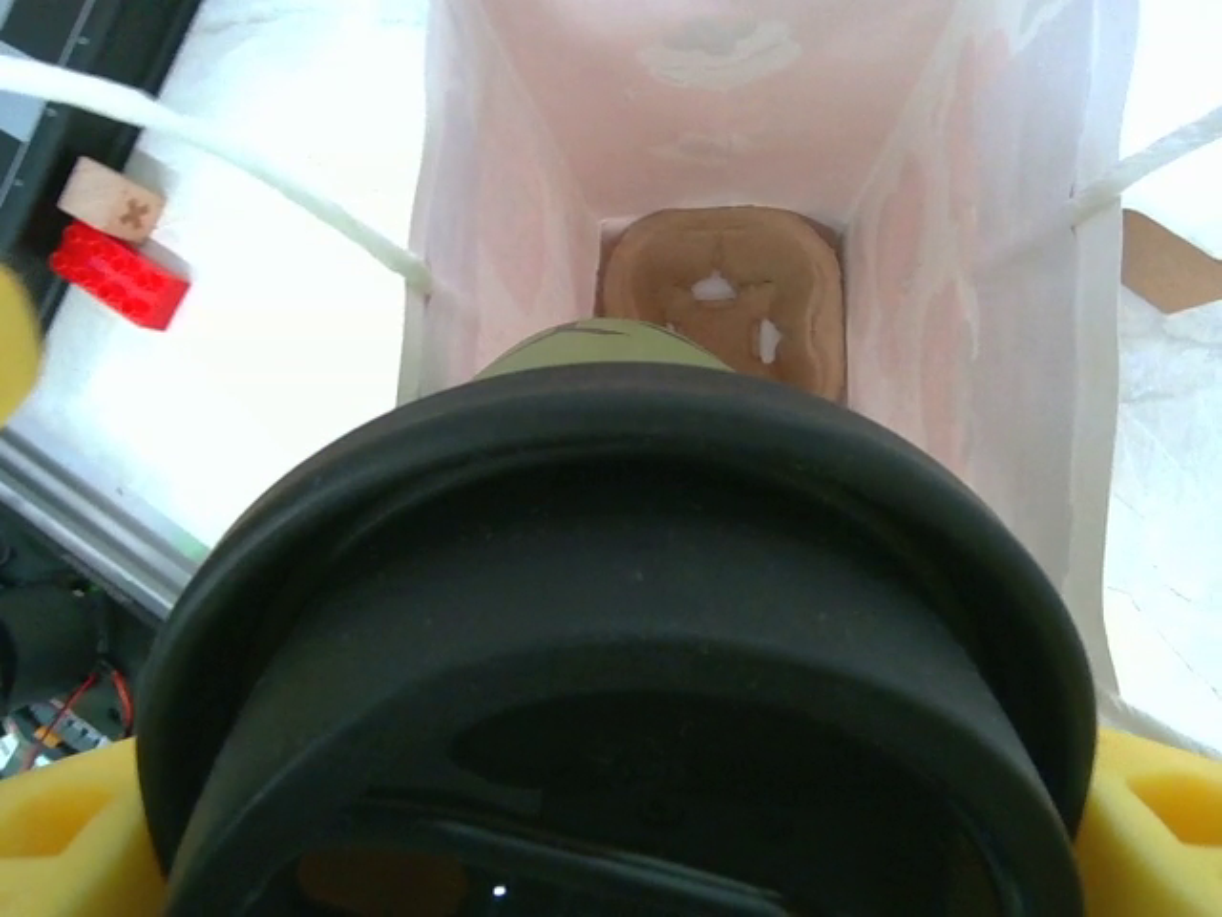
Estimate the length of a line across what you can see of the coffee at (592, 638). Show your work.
Physical size: about 7.3 cm
Edges: (157, 638), (1077, 638)
Size in the image = 1077 - 157 = 920 px
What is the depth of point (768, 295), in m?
0.35
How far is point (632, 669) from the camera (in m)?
0.04
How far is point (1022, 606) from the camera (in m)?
0.06
